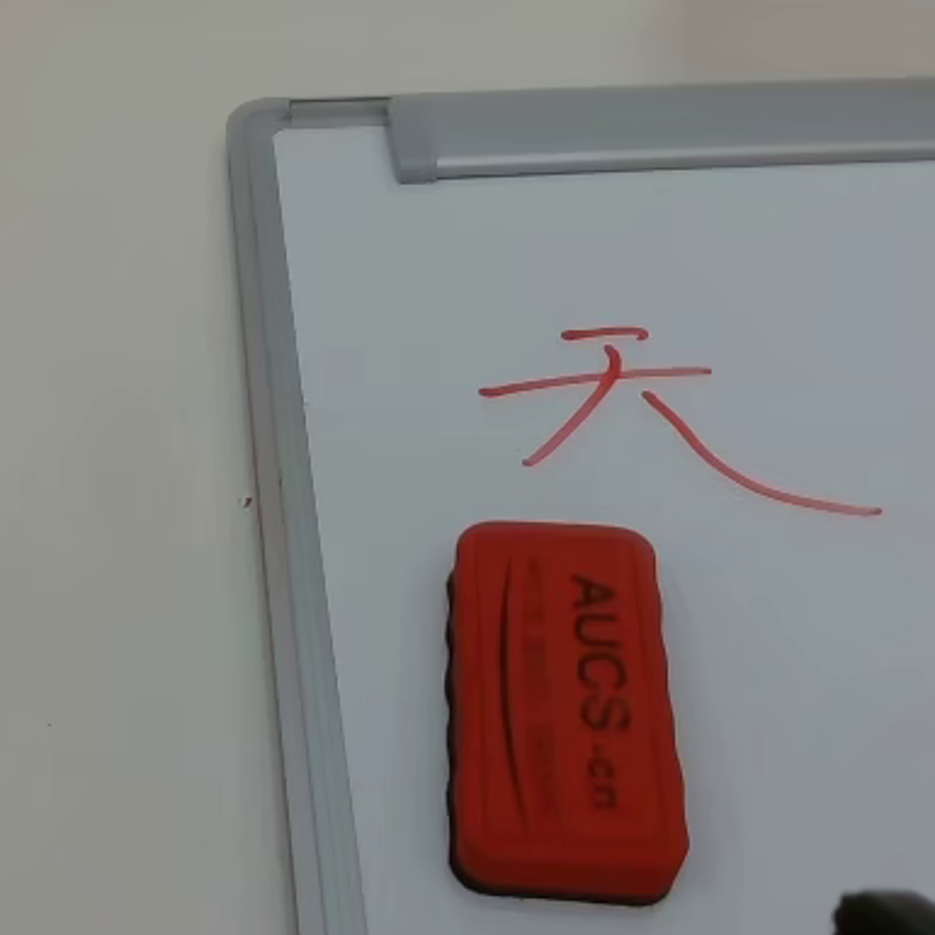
Tell me how wide the eraser at column 569, row 710 is. No need to be exact.
6 cm
I'd like the distance from the camera to the eraser at column 569, row 710. No need to be exact.
40 cm
